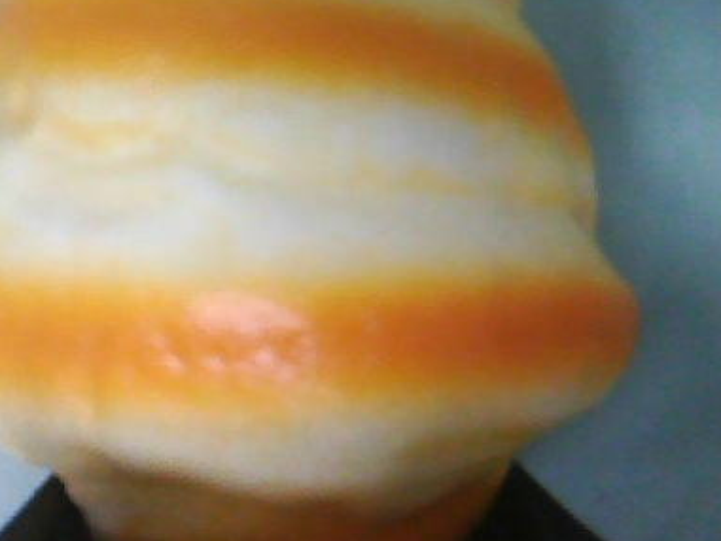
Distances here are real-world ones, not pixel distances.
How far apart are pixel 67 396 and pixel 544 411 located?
43mm

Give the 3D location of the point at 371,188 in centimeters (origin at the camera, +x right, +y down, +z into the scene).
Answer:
(0.1, -0.7, 7.9)

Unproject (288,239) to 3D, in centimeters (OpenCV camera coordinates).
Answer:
(-0.6, -0.3, 7.6)

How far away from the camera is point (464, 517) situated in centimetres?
9.6

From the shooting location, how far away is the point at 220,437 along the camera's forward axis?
7.6cm

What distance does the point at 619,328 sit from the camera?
95 mm

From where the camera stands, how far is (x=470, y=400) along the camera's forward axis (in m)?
0.082

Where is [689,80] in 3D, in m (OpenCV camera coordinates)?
(0.044, -0.025, 0.131)

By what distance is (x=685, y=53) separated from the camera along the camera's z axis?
0.130m

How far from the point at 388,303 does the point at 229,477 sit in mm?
20

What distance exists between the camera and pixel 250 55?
0.254 ft

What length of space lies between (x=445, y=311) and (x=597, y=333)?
1.9 centimetres

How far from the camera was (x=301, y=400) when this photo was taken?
7.5 cm

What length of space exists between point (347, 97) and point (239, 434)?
0.029 metres

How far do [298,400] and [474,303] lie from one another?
0.057 feet

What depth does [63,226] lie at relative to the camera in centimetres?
7.7

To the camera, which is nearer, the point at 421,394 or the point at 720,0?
the point at 421,394

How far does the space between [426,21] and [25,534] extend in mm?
62

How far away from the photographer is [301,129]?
0.254 feet

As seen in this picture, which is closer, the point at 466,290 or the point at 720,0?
the point at 466,290

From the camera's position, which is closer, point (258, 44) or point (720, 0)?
point (258, 44)
